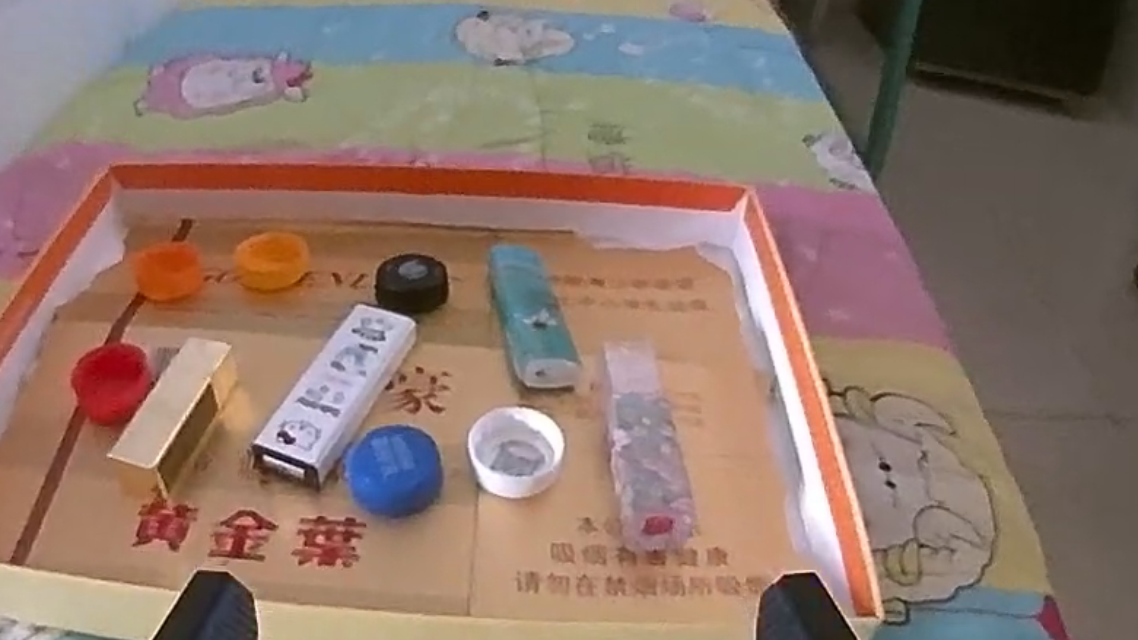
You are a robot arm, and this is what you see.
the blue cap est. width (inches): 1.2
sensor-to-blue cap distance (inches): 11.0
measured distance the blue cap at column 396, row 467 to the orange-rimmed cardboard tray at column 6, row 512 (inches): 5.5
